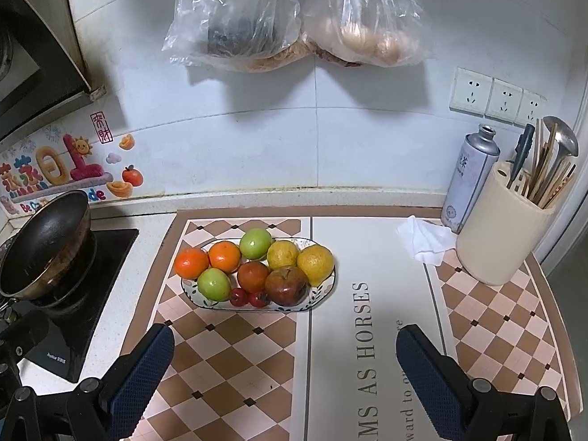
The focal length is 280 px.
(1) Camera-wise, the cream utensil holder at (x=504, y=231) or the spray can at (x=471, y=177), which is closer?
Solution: the cream utensil holder
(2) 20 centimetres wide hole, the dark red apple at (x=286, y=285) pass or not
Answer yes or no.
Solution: yes
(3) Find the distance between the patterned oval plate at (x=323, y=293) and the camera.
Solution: 44.1 centimetres
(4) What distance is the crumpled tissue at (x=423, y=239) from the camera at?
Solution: 51.1 centimetres
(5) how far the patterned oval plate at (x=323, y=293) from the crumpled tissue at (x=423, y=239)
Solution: 24.7 centimetres
